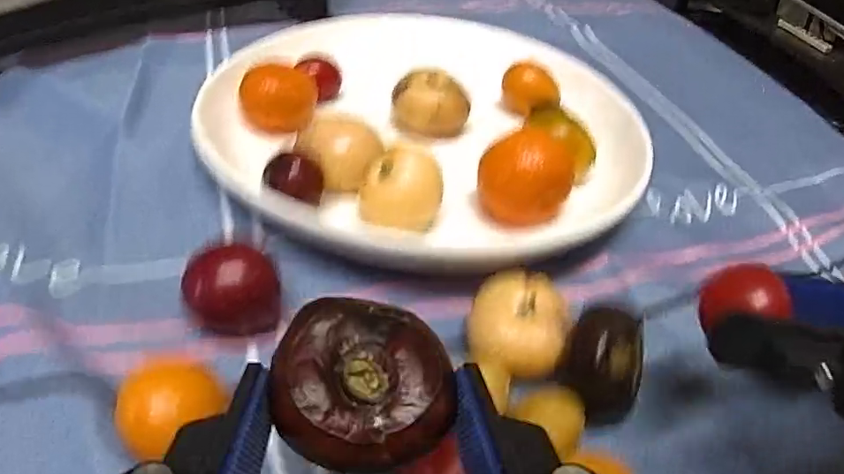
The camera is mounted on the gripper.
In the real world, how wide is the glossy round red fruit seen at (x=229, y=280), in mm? Probably around 37 millimetres.
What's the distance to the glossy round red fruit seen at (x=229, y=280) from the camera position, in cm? 19 centimetres from the camera.
